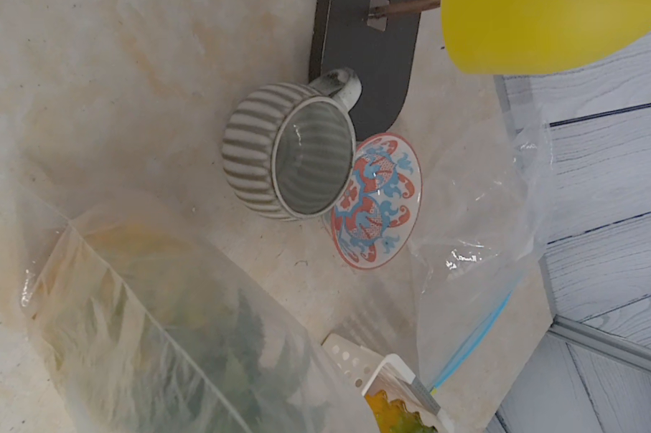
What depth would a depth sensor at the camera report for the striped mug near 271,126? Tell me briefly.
From where the picture was taken, the striped mug near 271,126 is about 33.9 centimetres away.

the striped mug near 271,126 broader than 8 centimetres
Yes

